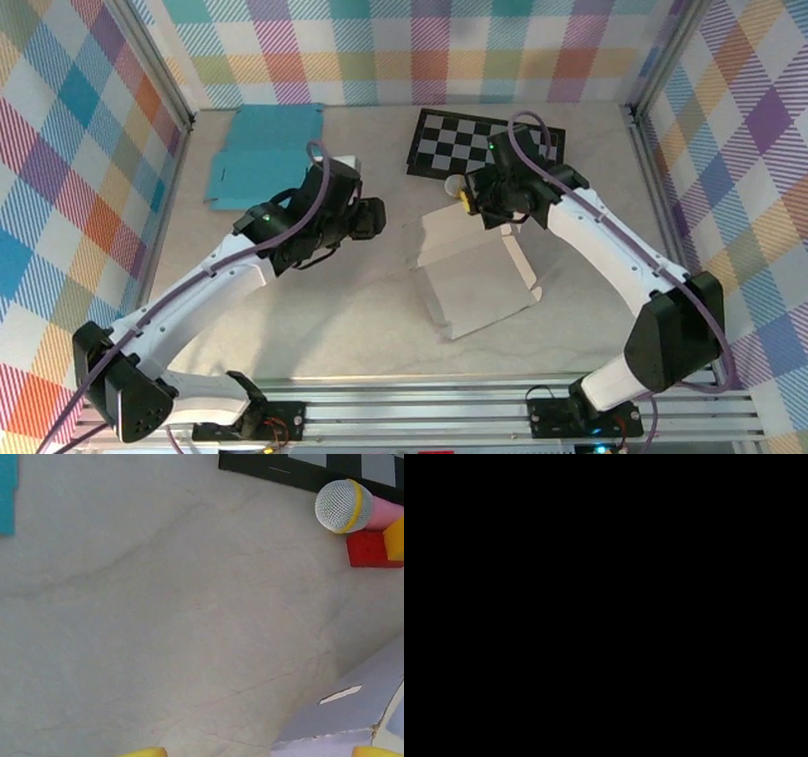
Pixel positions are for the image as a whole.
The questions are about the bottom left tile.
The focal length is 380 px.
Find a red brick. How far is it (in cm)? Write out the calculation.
Position in the image: (373, 551)
Endpoints: (377, 566), (378, 531)
Apparent size = sqrt((378 - 377)^2 + (566 - 531)^2) = 35 px
True size ≈ 3.7 cm
Depth = focal length * true size / apparent size = 380 * 3.7 / 35 = 40.2 cm
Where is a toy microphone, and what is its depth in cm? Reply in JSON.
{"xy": [349, 507], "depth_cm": 35.5}
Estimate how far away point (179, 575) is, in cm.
33.6
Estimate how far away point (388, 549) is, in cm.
38.3
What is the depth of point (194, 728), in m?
0.305
